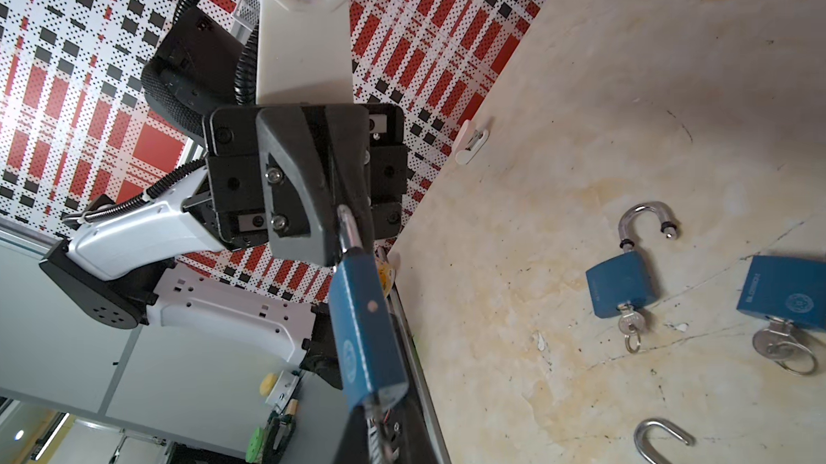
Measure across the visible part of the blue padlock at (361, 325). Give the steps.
Actual span ≈ 5.2 cm
Opposite edges: (338, 226), (382, 411)
Apparent span = sqrt((382 - 338)^2 + (411 - 226)^2) = 190 px
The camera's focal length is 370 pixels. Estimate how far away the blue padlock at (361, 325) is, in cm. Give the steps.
Distance from the camera = focal length * actual span / apparent span = 370 * 5.2 / 190 = 10.1 cm
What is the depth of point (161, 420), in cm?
94.3
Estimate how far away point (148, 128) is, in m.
0.676
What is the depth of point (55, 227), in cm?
71.7
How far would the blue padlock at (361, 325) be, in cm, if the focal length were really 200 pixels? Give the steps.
Distance from the camera = focal length * actual span / apparent span = 200 * 5.2 / 190 = 5.5 cm
